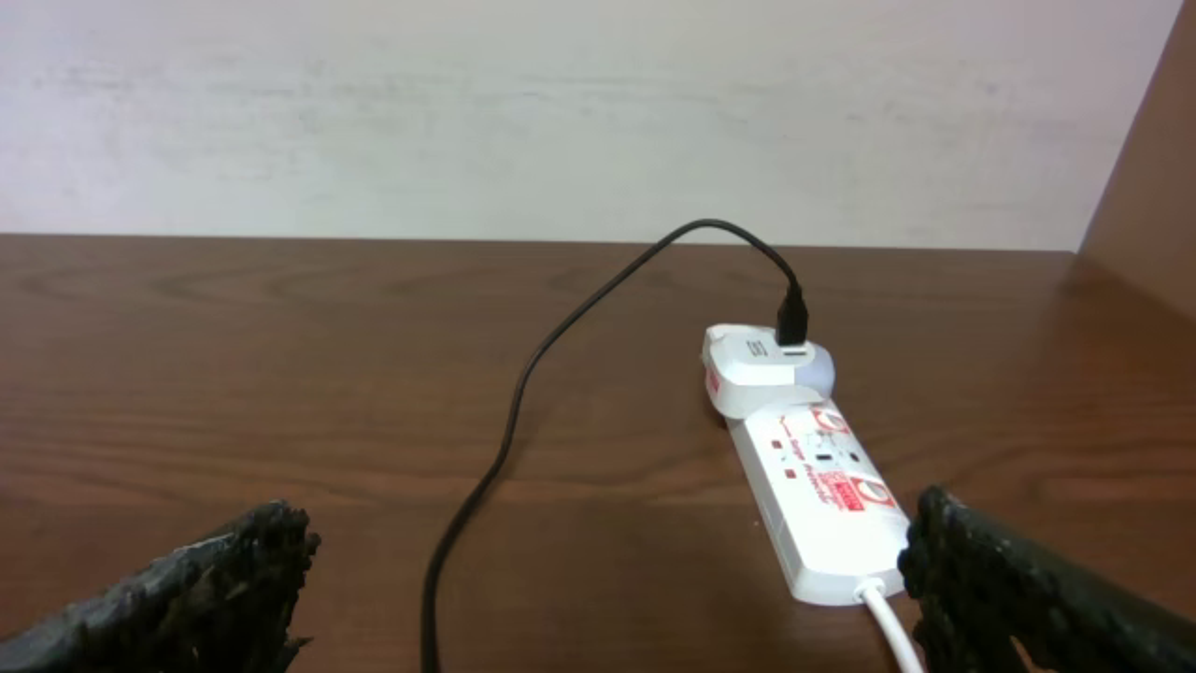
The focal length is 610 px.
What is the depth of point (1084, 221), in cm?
63.7
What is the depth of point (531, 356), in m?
0.43
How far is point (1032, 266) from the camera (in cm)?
58.4
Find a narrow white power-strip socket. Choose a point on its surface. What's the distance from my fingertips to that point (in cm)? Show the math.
Where the fingertips would meet: pixel (591, 556), depth ≈ 9.5 cm
Narrow white power-strip socket: pixel (836, 522), depth ≈ 27.9 cm
Forward = object depth - fingertip depth = 27.9 - 9.5 = 18.4 cm
Right of the fingertips ≈ 11.3 cm
Down from the fingertips ≈ 5.2 cm
Straight-line distance = √(forward² + right² + down²) = √(18.4² + 11.3² + 5.2²) = 22.2 cm
